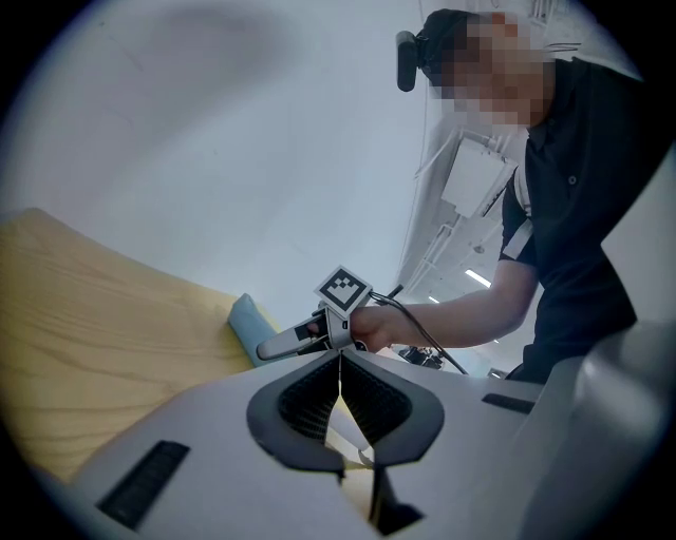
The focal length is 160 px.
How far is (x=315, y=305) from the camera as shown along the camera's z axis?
2.952ft

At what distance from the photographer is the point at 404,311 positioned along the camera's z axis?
222mm

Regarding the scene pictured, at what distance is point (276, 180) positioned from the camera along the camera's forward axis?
34.7cm

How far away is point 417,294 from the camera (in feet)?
19.794

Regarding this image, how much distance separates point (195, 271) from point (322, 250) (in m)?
0.466

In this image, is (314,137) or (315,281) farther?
(315,281)

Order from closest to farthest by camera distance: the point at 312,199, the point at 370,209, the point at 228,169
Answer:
the point at 228,169 → the point at 312,199 → the point at 370,209

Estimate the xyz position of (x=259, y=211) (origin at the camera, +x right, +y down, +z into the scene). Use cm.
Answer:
(-19.6, -14.5, 35.9)

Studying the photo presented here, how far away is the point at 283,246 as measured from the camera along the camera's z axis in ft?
1.599

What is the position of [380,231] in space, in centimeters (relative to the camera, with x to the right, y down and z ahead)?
(31.4, -28.4, 114.6)

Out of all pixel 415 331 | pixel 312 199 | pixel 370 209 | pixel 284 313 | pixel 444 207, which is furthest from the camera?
pixel 444 207

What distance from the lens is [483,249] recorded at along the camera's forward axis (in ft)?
6.870

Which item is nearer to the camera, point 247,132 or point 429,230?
point 247,132

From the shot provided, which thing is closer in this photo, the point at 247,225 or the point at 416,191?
the point at 247,225

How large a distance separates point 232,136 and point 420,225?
10.858 ft

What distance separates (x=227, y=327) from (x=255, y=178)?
1.067 feet

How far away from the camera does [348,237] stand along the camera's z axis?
0.794 metres

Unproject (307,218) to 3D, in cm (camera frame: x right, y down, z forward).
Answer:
(-10.1, -16.8, 50.7)

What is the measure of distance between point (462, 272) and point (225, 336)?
223.48 inches

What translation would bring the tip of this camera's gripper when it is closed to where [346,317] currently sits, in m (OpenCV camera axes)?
(0.004, 0.014, 0.105)

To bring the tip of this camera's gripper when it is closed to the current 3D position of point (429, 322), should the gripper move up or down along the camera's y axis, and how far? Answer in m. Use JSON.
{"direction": "down", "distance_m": 0.025}

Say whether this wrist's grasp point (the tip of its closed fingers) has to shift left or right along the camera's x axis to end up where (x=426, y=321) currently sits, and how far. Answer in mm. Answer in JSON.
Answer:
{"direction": "right", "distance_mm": 122}

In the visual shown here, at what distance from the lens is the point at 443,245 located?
264.3 cm

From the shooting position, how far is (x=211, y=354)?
0.187 meters

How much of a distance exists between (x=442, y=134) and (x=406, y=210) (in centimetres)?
97.4

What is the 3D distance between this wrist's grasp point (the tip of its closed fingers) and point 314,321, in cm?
12.7

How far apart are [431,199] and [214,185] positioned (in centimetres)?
315.7
